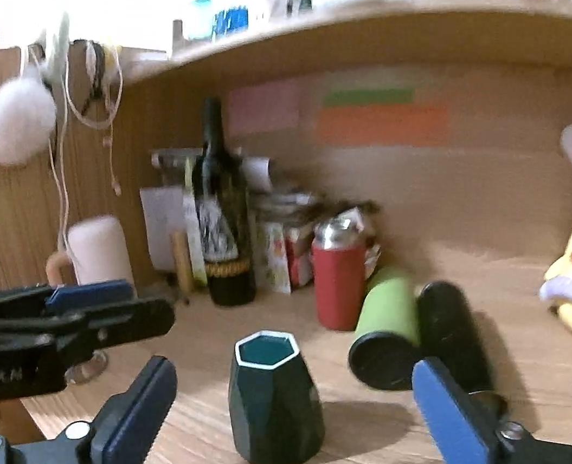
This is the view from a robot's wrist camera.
By what amount is the spot at pixel <126, 134> deeper than the spot at pixel <197, 384> (m)? A rough figure will do.
0.20 metres

What depth does the camera see the spot at pixel <391, 305> at (m)? A rough figure will do.
0.32 metres

Tell me the distance from the viewpoint to the spot at pixel <88, 418>. (in m) A rough figure will do.
0.25 metres

Tell me how much more distant the spot at pixel <30, 217> is than the spot at pixel <566, 267>. (in m) A rough figure will do.
0.07 metres

Guess how far the spot at pixel <140, 315> is from the lens. (in m) A rough figure will do.
0.14 metres

